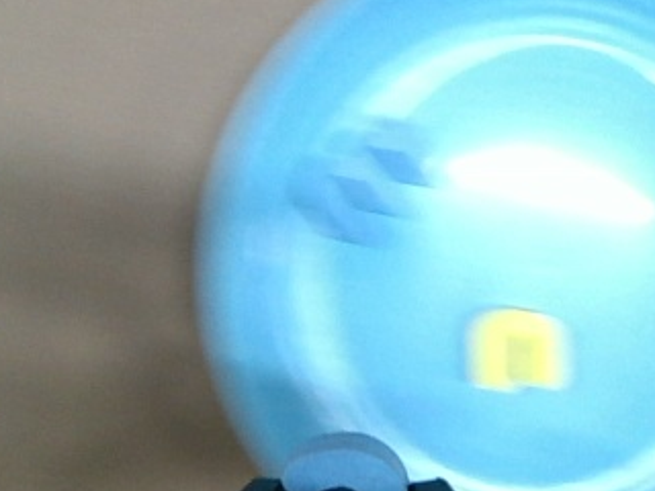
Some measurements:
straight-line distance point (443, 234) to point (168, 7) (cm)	10.5
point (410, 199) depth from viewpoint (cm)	23.5
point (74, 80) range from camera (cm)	23.8
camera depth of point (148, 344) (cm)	24.4
